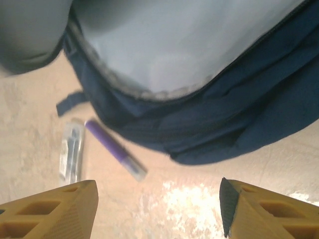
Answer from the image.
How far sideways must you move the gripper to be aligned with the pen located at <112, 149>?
0.069 m to the left, more or less.

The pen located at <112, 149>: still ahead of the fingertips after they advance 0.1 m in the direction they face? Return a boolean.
true

